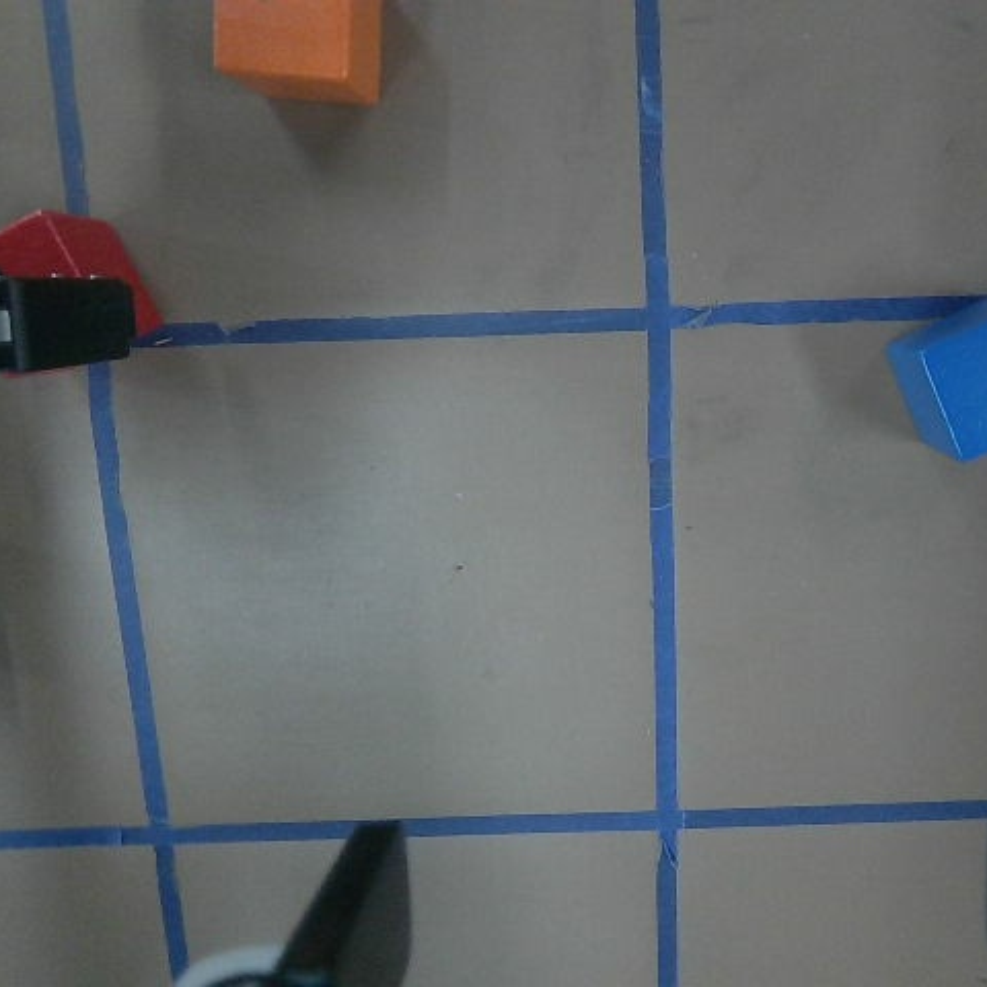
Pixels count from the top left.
(1) What is the Euclidean distance from the gripper fingertips to the red block at x=44, y=245? No need to be exact.
Solution: 34cm
(2) Do I correct left or right to get aligned with the blue block at x=979, y=375?
Solution: Right
(3) With 40cm more along my pointing direction, would I still be short of the blue block at x=979, y=375?
Solution: No
(4) How far vertically does the blue block at x=979, y=375 sit from the gripper's forward line, in the gripper's own frame? No need to be exact.
Solution: 8cm up
